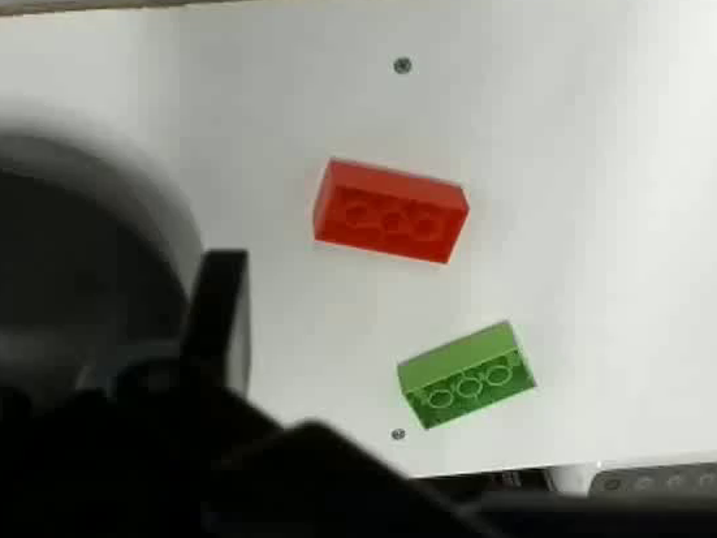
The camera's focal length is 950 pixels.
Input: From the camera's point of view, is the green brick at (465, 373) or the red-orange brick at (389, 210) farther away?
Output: The green brick is more distant.
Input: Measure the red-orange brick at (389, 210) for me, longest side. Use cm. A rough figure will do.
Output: close to 7 cm
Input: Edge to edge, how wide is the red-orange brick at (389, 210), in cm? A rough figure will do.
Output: 4 cm, roughly.
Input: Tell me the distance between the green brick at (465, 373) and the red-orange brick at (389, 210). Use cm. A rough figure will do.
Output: Around 12 cm.
